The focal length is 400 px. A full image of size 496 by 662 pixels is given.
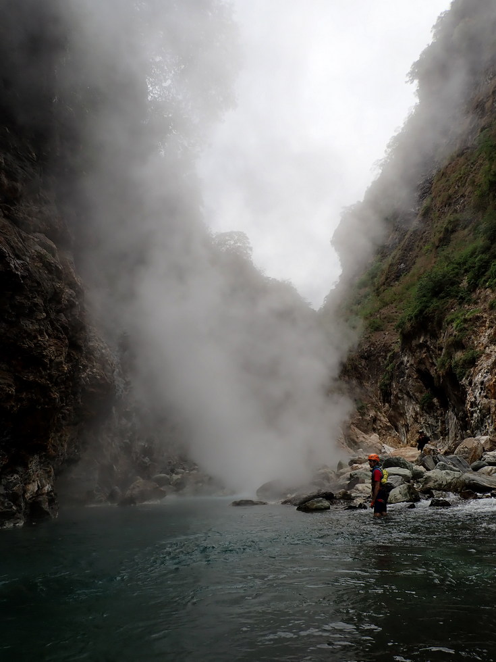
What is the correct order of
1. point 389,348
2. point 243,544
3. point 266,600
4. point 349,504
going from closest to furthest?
point 266,600
point 243,544
point 349,504
point 389,348

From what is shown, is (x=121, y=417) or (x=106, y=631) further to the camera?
(x=121, y=417)

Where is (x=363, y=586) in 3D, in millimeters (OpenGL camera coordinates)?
(1065, -2358, -3682)

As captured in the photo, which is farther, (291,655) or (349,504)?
(349,504)

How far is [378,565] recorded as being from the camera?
4387 mm

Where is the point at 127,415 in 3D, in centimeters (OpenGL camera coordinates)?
(-616, -431, -2044)

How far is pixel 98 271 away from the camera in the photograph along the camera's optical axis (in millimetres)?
21422

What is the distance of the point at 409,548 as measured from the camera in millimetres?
5059

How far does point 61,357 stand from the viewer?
1132cm

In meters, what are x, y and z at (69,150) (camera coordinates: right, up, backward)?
(-6.91, 6.95, -15.41)

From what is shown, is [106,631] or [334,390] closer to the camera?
[106,631]

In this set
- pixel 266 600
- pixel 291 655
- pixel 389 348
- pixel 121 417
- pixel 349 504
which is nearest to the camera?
pixel 291 655

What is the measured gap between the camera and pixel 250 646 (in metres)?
2.60

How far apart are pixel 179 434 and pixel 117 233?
14525 mm

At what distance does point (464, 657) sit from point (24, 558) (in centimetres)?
594

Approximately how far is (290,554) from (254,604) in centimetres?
202

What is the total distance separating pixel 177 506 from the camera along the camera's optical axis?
14352 millimetres

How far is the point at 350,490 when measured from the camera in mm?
11891

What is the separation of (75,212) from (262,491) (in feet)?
46.8

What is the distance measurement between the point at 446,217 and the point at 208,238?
23.3m

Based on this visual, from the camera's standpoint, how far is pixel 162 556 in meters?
5.56

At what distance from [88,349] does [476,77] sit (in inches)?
1118

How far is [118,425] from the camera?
19.2 meters
